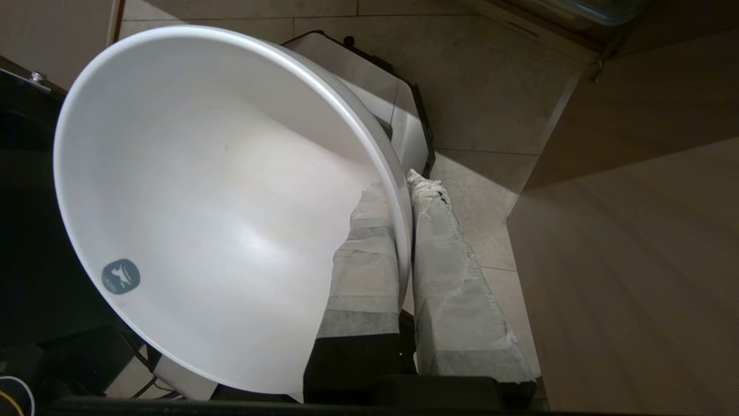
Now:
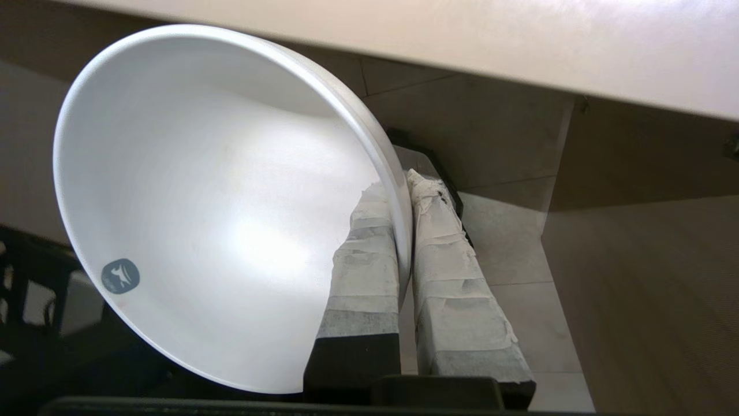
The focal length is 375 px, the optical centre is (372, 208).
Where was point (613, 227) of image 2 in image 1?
[617, 191]
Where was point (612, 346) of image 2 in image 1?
[592, 325]
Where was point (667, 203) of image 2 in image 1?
[721, 145]
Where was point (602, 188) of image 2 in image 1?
[606, 152]
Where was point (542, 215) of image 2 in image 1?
[514, 196]
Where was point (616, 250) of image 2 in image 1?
[618, 215]
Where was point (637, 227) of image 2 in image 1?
[659, 183]
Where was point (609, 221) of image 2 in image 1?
[612, 185]
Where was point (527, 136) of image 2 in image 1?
[520, 105]
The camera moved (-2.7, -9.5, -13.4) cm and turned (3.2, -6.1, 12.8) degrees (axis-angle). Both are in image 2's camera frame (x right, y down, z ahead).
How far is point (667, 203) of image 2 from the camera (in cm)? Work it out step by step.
Same point in image 1: (721, 145)
Lens distortion: small
With the camera's turn undone = (721, 145) rotated by (-3.2, 6.1, -12.8) degrees = (774, 73)
Shift in y = 73 - 203 = -130 px
Pixels from centre = 73 - 208 = -135 px
Depth = (focal length · move down - pixels from centre · move ahead) / shift = (375 · (-9.5) - (-135) · (-13.4)) / (-130) = (-3562.5 - 1809) / (-130) = -5371.5 / (-130) = 41.3 cm
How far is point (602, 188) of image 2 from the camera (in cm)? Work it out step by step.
Same point in image 1: (606, 152)
Lens distortion: small
With the camera's turn undone = (606, 152) rotated by (-3.2, 6.1, -12.8) degrees = (645, 112)
Shift in y = 112 - 188 = -76 px
Pixels from centre = 112 - 208 = -96 px
Depth = (focal length · move down - pixels from centre · move ahead) / shift = (375 · (-9.5) - (-96) · (-13.4)) / (-76) = (-3562.5 - 1286.4) / (-76) = -4848.9 / (-76) = 63.8 cm
